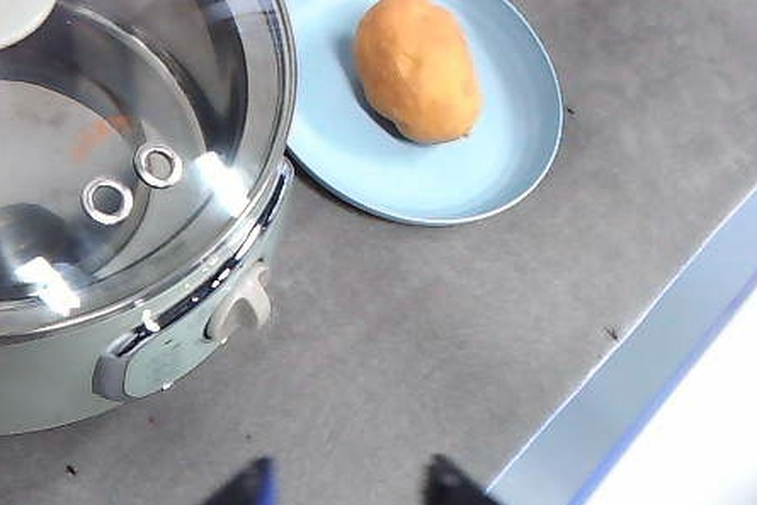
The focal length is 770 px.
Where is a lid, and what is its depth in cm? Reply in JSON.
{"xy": [24, 187], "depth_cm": 34.0}
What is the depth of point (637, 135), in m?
0.537
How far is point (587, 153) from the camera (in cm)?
51.9
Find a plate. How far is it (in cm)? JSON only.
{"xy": [460, 181], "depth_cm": 47.8}
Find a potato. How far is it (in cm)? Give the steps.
Pixel: (414, 62)
Endpoints: (363, 85), (468, 50)
Size in pixels = √((468 - 363)² + (85 - 50)²) = 111 px
True size ≈ 6.4 cm
Distance = focal length · true size / size in pixels = 770 · 6.4 / 111 = 44.4 cm
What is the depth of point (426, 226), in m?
0.466
